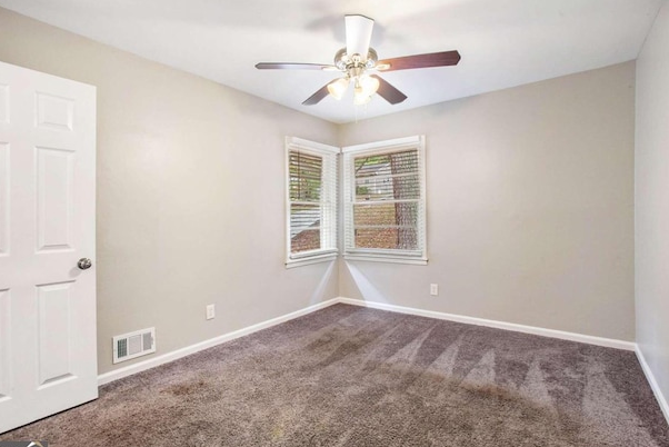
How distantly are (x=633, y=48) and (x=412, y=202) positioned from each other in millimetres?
2280

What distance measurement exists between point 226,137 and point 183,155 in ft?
1.60

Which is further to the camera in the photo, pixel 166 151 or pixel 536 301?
pixel 536 301

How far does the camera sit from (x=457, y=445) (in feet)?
5.77

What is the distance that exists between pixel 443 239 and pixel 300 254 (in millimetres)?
1667

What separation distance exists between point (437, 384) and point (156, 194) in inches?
102

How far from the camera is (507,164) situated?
3492 mm

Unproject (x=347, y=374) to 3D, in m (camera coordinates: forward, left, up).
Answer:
(2.56, -0.10, -1.13)

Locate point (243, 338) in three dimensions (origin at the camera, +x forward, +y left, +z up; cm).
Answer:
(333, 89, -113)

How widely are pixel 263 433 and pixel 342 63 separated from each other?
2.30 meters

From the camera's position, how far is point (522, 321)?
343 centimetres

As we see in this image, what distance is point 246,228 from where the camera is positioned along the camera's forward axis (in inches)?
137

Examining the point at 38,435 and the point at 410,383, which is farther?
the point at 410,383

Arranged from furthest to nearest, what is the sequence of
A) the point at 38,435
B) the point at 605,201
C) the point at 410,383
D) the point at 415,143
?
the point at 415,143 > the point at 605,201 > the point at 410,383 > the point at 38,435

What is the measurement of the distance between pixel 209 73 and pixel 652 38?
3.33m

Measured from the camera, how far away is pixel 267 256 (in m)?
3.69

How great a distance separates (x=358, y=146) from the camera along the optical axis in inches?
176

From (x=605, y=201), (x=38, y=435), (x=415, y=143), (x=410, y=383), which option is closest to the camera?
(x=38, y=435)

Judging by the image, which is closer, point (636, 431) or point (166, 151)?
point (636, 431)

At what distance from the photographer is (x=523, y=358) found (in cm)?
282

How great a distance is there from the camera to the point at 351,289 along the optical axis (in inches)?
182

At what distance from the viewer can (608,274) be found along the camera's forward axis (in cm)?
301

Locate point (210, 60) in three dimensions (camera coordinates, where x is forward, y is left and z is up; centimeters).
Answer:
(277, 100, 131)
